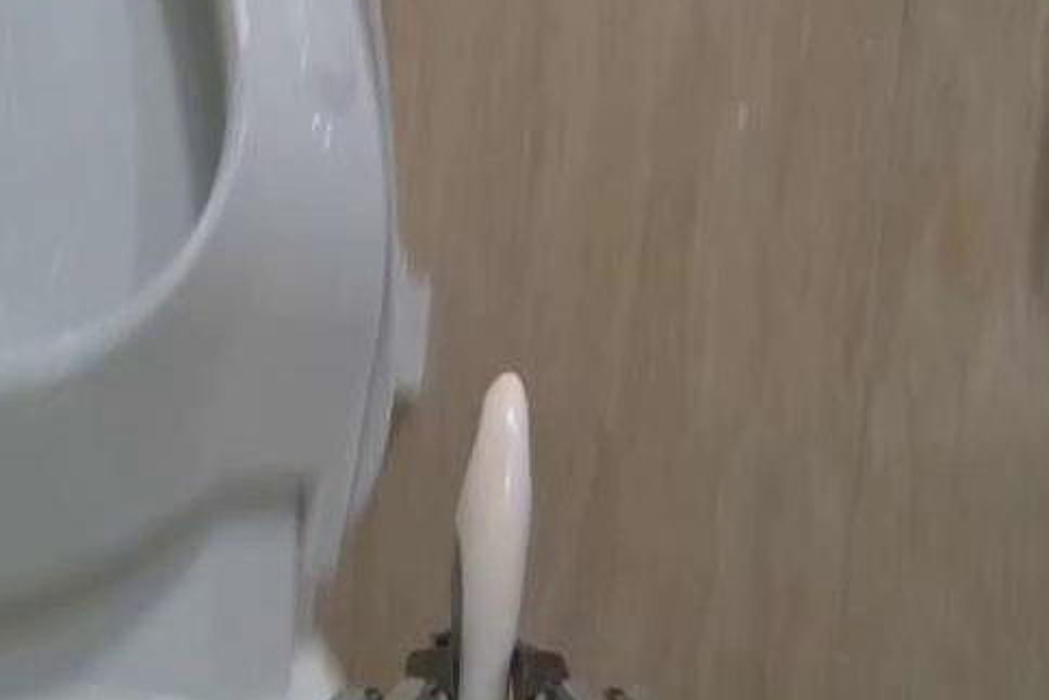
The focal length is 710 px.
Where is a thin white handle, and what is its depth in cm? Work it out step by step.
Position in the image: (497, 495)
Edge pixels: (460, 562), (525, 562)
Apparent span = 525 - 460 = 65 px
Real span ≈ 1.9 cm
Depth = focal length * real span / apparent span = 710 * 1.9 / 65 = 20.8 cm
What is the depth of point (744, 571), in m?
0.53
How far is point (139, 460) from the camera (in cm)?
27.6
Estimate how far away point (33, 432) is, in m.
0.24
